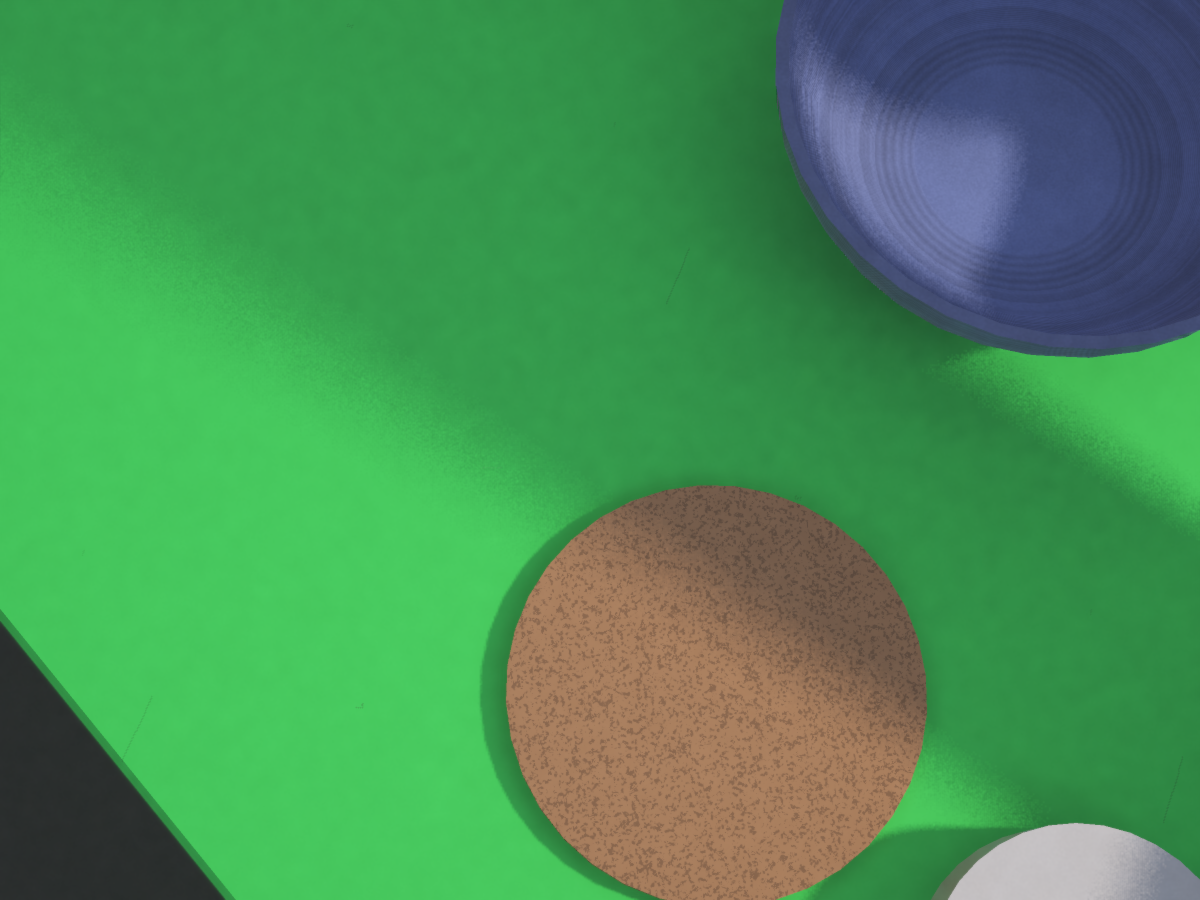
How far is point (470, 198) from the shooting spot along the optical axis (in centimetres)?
43.4

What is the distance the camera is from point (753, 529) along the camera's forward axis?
0.407m

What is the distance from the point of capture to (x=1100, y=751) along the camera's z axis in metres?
0.398

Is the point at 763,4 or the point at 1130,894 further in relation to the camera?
the point at 763,4

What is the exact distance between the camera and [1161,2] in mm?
432

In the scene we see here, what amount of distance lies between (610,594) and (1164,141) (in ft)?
0.606

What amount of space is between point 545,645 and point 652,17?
170 millimetres

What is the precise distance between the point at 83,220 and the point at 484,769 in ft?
0.565

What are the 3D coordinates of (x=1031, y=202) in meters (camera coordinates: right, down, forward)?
(0.110, -0.063, 0.432)

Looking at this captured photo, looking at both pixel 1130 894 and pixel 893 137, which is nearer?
pixel 1130 894

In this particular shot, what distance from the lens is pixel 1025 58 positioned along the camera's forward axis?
44.3 centimetres

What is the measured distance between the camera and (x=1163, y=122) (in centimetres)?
43.6

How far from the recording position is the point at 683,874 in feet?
1.262

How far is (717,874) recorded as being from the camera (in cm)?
38.5

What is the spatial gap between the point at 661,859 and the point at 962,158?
7.55 inches

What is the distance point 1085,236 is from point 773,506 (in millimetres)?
108

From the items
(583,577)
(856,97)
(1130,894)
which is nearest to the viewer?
(1130,894)

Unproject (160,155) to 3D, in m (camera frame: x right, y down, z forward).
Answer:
(-0.113, -0.076, 0.435)

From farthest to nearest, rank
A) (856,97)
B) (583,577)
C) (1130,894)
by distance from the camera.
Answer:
(856,97) → (583,577) → (1130,894)

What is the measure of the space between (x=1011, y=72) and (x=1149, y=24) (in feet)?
0.119

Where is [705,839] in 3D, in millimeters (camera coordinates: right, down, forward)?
(24, 89, 387)

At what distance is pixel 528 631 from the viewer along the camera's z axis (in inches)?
15.72
